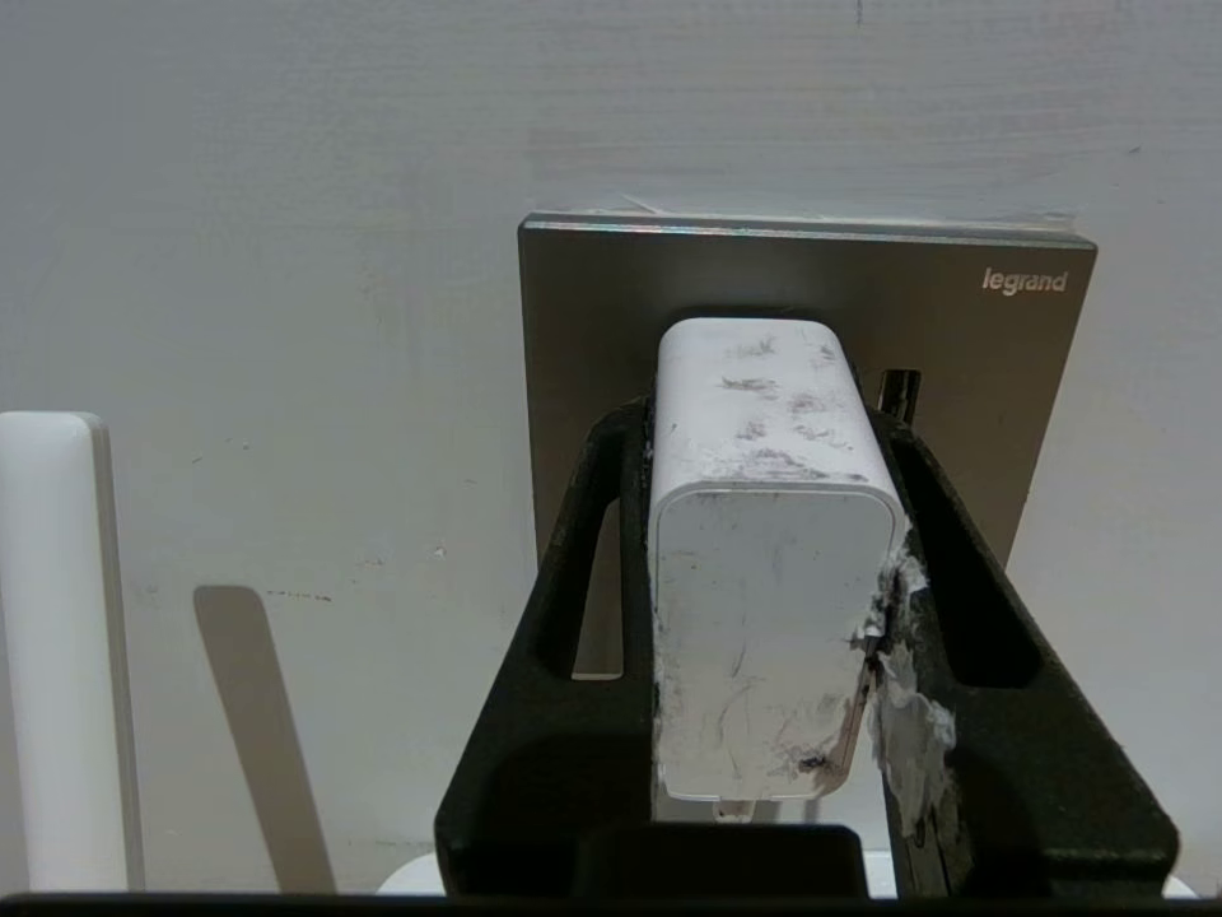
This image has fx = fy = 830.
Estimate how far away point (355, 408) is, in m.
0.141
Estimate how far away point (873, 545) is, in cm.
8.7
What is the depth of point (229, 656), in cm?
17.2
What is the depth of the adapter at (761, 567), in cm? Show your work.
Actual size ≈ 2.5 cm
Opposite edges: (648, 561), (883, 574)
Apparent size = √((883 − 648)² + (574 − 561)²) = 235 px
Distance from the camera = focal length × actual size / apparent size = 830 × 2.5 / 235 = 8.8 cm
